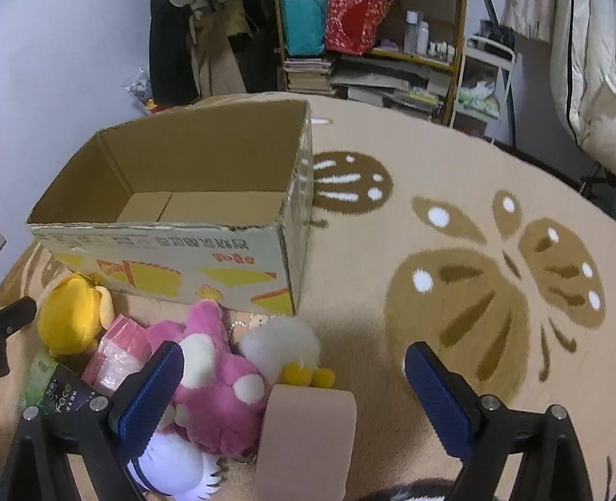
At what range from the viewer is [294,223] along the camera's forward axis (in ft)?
0.549

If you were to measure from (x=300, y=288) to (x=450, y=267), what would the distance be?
14.3cm

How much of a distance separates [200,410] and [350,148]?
34.3cm

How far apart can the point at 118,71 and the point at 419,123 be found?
3.896 ft

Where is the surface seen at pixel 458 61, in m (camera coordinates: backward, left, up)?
(-0.712, -0.535, 0.668)

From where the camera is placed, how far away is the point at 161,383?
7.8cm

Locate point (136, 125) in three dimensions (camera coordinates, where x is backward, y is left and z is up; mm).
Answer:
(-231, 176, 133)

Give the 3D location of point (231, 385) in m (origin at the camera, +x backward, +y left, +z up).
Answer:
(-0.144, 0.043, -0.077)

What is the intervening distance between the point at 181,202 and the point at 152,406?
27.5cm

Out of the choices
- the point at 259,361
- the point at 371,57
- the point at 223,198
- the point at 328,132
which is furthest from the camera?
the point at 371,57

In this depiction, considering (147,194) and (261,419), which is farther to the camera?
(147,194)

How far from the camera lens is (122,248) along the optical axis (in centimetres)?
15.9

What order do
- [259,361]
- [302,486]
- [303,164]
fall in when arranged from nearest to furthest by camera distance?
[302,486] < [259,361] < [303,164]

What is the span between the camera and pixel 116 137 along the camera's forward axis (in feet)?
0.787

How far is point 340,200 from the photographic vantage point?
0.296 meters

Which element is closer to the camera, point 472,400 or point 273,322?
point 472,400

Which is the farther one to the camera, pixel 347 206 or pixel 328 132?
pixel 328 132

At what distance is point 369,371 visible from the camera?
0.191 meters

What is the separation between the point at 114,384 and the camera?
0.167 metres

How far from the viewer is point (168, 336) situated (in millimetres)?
178

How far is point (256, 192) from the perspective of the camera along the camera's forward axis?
0.990 feet

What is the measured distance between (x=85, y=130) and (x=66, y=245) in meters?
1.087

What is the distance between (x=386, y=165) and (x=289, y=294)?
231mm
